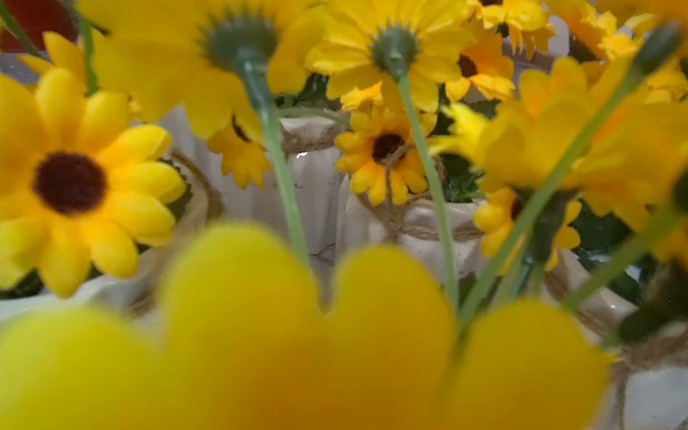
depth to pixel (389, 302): 5 centimetres
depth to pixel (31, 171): 11 centimetres
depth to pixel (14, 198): 11 centimetres
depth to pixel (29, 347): 4 centimetres
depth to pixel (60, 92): 12 centimetres
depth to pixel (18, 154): 11 centimetres
